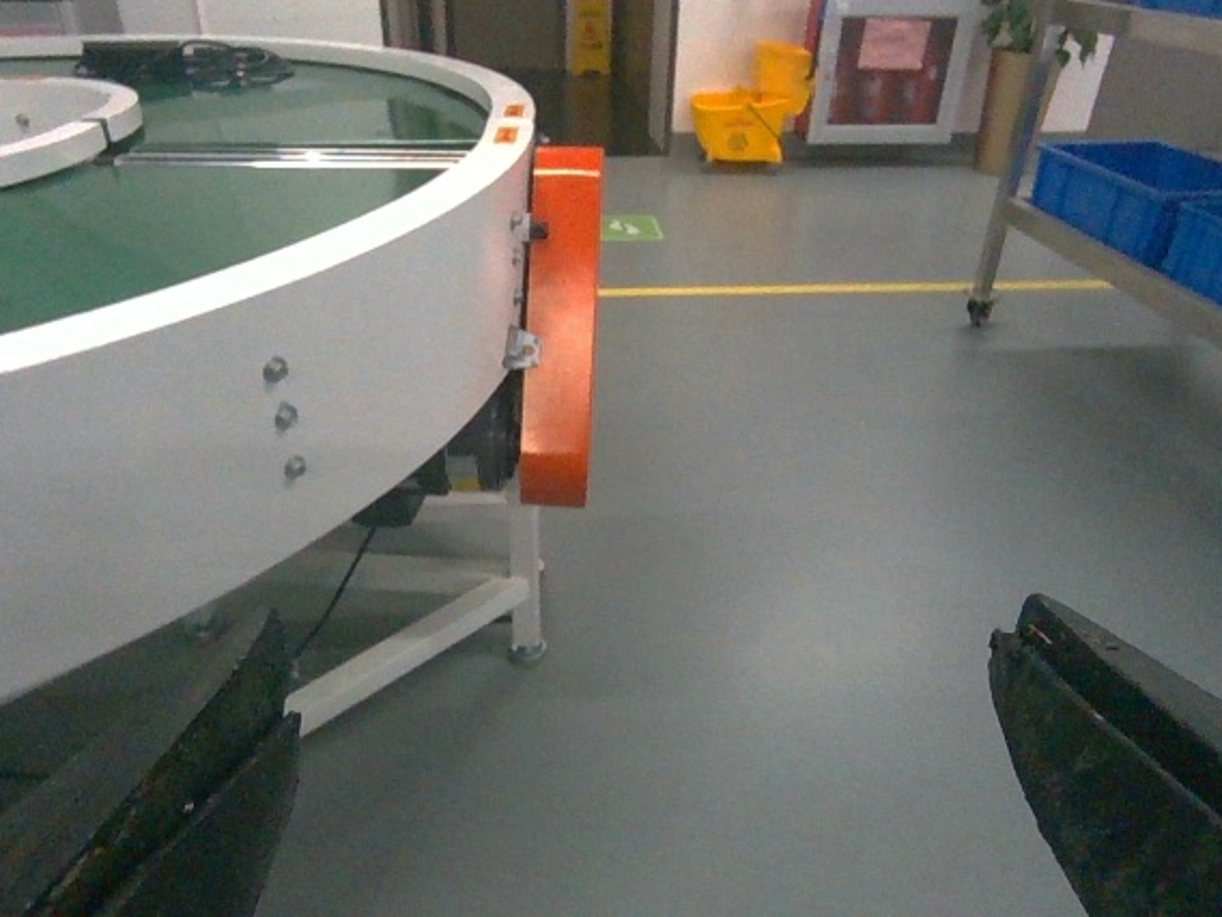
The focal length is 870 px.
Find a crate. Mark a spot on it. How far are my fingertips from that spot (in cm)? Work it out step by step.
Where the fingertips would meet: at (655, 619), depth ≈ 10.0 cm
Crate: at (1205, 261), depth ≈ 179.6 cm
Forward = object depth − fingertip depth = 179.6 − 10.0 = 169.6 cm
Right of the fingertips ≈ 128.9 cm
Down from the fingertips ≈ -35.9 cm
Total distance = √(forward² + right² + down²) = √(169.6² + 128.9² + (-35.9)²) = 216.0 cm
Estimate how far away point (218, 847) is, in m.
0.088
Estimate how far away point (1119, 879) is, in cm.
8.3
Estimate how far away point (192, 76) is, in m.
1.581
